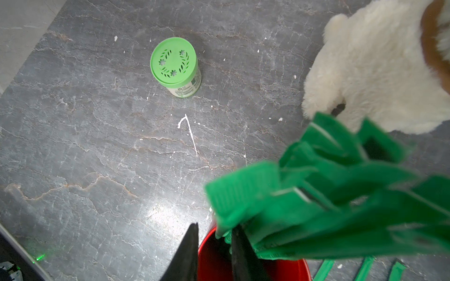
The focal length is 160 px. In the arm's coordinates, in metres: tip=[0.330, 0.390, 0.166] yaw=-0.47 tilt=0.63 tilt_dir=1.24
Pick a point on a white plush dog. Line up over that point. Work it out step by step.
White plush dog: at (372, 71)
Going straight down, the gripper lands at: (218, 228)
Error right in the image ~ 0.145 m
Error up in the image ~ 0.122 m
Image right, in the arm's axes = (cos(yaw), sin(yaw)) = (cos(-0.47), sin(-0.47)) = (0.892, -0.453)
Image up, in the arm's axes = (-sin(yaw), cos(yaw)) = (0.453, 0.892)
Move = error right * image right + error up * image up = 0.145 * (0.892, -0.453) + 0.122 * (0.453, 0.892) = (0.185, 0.043) m
Target = tip + move = (0.330, 0.390) + (0.185, 0.043) = (0.515, 0.433) m
Distance to move = sqrt(0.185**2 + 0.043**2) = 0.190 m
Lined up before the move (within 0.02 m)? 0.190 >= 0.02, so no
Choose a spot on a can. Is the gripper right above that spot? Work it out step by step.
Can: at (174, 62)
Going straight down, the gripper lands at: (218, 228)
Error right in the image ~ -0.072 m
Error up in the image ~ 0.171 m
Image right, in the arm's axes = (cos(yaw), sin(yaw)) = (cos(-0.47), sin(-0.47)) = (0.892, -0.453)
Image up, in the arm's axes = (-sin(yaw), cos(yaw)) = (0.453, 0.892)
Move = error right * image right + error up * image up = -0.072 * (0.892, -0.453) + 0.171 * (0.453, 0.892) = (0.013, 0.185) m
Target = tip + move = (0.330, 0.390) + (0.013, 0.185) = (0.343, 0.575) m
Distance to move = sqrt(0.013**2 + 0.185**2) = 0.185 m
Lined up (within 0.02 m)? 0.185 >= 0.02, so no
